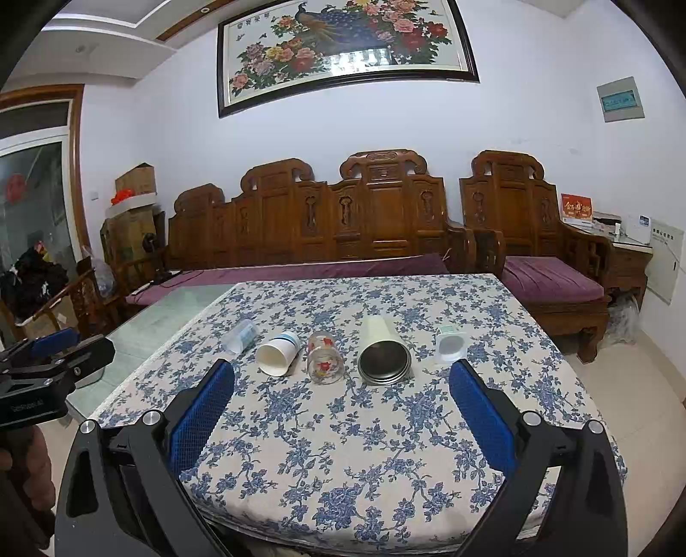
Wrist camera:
between pixel (324,461) and pixel (491,222) which is further from camera
[1] pixel (491,222)
[2] pixel (324,461)
[1] pixel (491,222)

Give me the direct distance from pixel (324,461) to pixel (297,285).
[1] 0.689m
[2] 0.445m
[3] 0.287m
[1] 0.689m

Camera distance of pixel (192,293)?
[1] 2.087m
[2] 0.478m
[3] 0.999m
[3] 0.999m

Give me the depth of pixel (171,281).
[1] 4.973m
[2] 2.818m
[3] 1.597m
[3] 1.597m

Is pixel (297,285) farther from the camera than pixel (249,503)?
[1] Yes
[2] No
[1] Yes

Along the viewing direction, how far away is pixel (242,432)?
[1] 1.144m
[2] 2.062m
[3] 0.352m
[4] 0.634m
[3] 0.352m

How long would a straight line from pixel (491,222) to pixel (249,503) be?
[1] 3.078m
[2] 1.666m
[3] 5.688m
[4] 0.901m
[2] 1.666m

